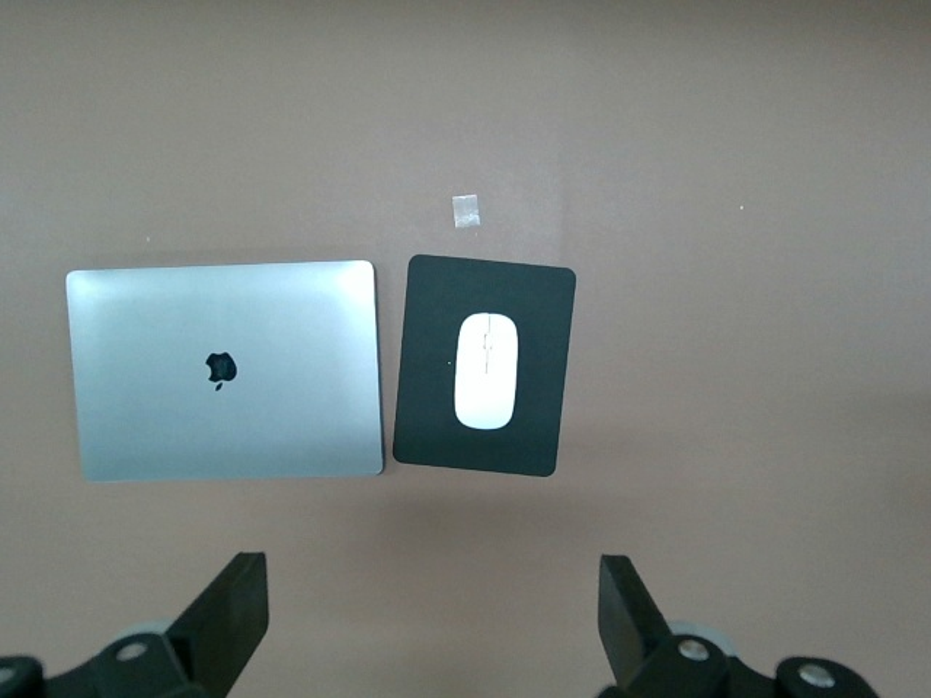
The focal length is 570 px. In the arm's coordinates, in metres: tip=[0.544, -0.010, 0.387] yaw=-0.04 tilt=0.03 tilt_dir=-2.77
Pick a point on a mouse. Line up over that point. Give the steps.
Mouse: pixel (486, 349)
Spot straight below the gripper: (473, 378)
Offset right in the image ≈ 0.014 m
Offset up in the image ≈ 0.028 m
Image right, in the arm's axes = (cos(yaw), sin(yaw)) = (cos(-0.04), sin(-0.04)) = (0.999, -0.040)
Image up, in the arm's axes = (-sin(yaw), cos(yaw)) = (0.040, 0.999)
Move = offset right × image right + offset up × image up = 0.014 × (0.999, -0.040) + 0.028 × (0.040, 0.999) = (0.015, 0.027) m
New position = tip + move = (0.544, -0.010) + (0.015, 0.027) = (0.559, 0.017) m
Length of the move = √(0.015² + 0.027²) = 0.031 m
Already lined up (within 0.02 m)? 0.031 ≥ 0.02, so no
